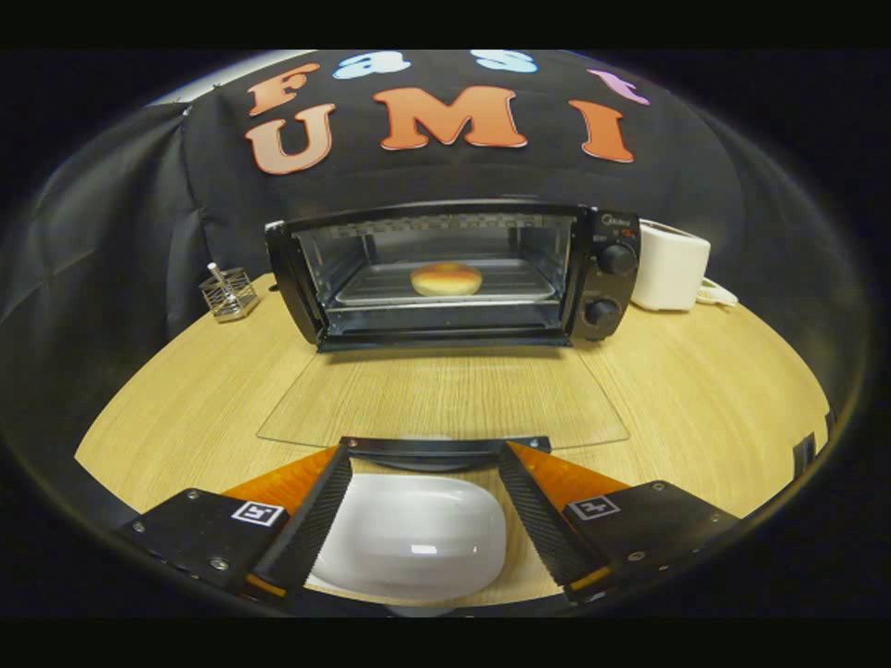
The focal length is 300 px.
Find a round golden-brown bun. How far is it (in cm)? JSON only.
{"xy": [446, 278], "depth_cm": 31.9}
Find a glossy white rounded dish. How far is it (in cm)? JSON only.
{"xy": [414, 543], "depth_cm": 16.3}
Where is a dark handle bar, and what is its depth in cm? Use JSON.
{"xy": [437, 447], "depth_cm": 19.6}
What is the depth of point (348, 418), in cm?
28.2
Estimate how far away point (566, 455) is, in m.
0.216
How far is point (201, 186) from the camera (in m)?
0.686
